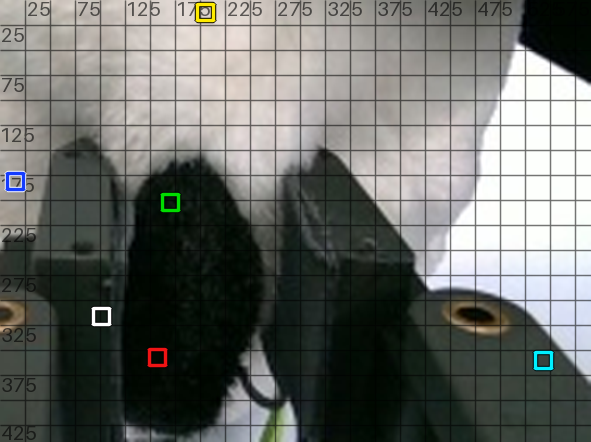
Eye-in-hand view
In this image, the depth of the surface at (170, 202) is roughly nine centimetres.
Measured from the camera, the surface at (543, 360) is seven centimetres away.
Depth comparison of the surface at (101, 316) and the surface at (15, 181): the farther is the surface at (15, 181).
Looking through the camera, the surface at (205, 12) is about ten centimetres away.
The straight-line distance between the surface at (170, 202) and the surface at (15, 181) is three centimetres.
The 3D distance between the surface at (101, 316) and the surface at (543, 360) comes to four centimetres.
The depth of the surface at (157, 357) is ten centimetres.
